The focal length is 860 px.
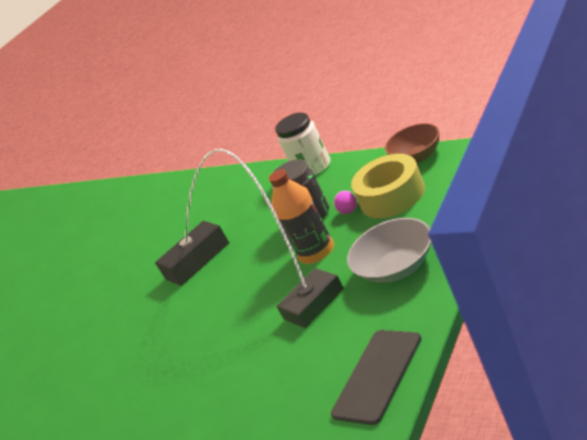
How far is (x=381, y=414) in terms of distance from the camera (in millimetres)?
1078

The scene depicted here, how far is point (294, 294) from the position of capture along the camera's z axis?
131.4 centimetres

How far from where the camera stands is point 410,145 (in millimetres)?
1572

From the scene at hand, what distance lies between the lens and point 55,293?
1693 mm

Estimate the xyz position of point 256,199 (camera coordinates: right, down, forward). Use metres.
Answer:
(-0.069, -0.039, 1.663)

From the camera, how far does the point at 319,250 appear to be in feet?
4.615

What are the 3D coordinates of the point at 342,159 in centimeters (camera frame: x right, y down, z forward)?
(9.4, -11.5, 165.0)

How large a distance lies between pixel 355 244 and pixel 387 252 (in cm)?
5.3

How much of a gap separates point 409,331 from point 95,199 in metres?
0.999

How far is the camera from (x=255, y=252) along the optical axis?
1.516 meters

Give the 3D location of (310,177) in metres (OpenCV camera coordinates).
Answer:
(0.030, -0.072, 1.472)

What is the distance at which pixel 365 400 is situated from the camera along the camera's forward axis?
110.7 cm

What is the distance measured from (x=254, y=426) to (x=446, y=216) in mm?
877

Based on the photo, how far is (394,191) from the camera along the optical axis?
4.608ft

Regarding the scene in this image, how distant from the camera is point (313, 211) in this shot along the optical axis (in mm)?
1384
